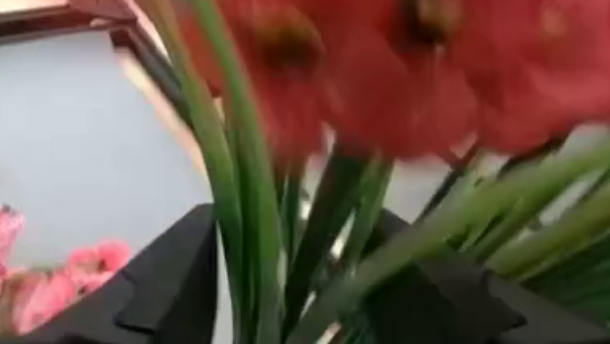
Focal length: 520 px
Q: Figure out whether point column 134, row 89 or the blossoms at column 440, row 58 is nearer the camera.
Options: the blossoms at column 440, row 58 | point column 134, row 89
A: the blossoms at column 440, row 58
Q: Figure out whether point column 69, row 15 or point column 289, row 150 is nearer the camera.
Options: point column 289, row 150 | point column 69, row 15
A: point column 289, row 150
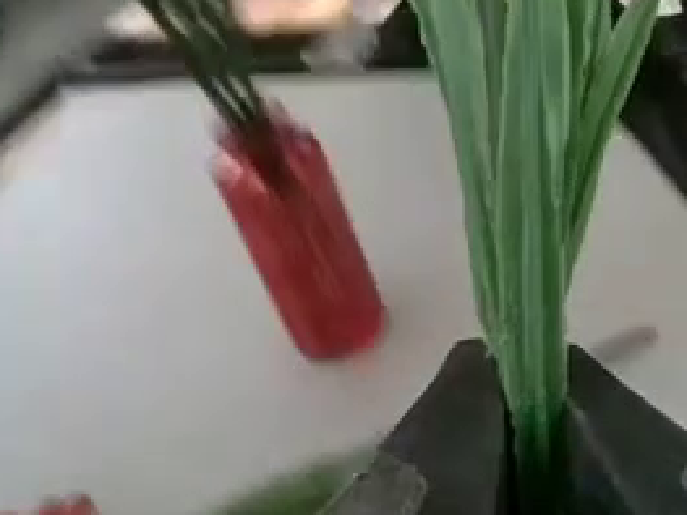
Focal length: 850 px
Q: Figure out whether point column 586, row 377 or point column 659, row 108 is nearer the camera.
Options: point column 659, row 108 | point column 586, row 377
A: point column 586, row 377
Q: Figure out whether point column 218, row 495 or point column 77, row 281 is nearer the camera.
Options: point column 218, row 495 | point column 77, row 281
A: point column 218, row 495
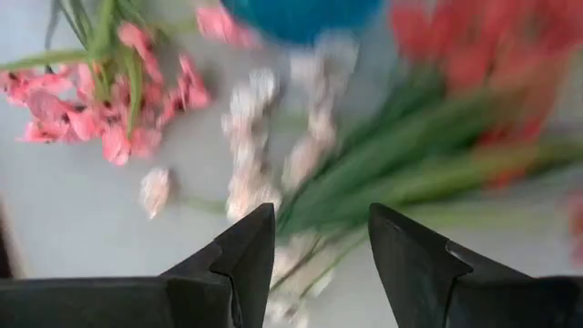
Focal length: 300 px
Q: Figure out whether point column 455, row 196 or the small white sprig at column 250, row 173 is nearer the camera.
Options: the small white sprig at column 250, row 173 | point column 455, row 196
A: point column 455, row 196
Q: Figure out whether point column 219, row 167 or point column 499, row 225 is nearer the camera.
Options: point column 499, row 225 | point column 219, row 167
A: point column 499, row 225
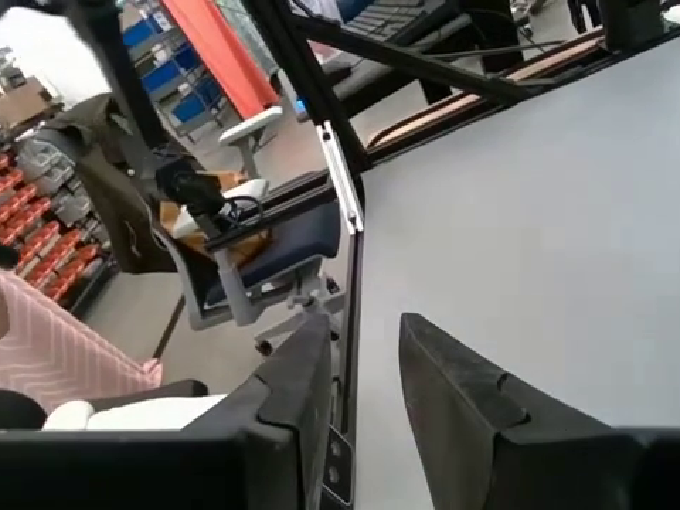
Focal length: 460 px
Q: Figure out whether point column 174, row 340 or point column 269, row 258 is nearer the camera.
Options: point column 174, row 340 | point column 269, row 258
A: point column 269, row 258
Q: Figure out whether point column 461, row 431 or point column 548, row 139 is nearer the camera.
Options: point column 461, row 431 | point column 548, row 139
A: point column 461, row 431
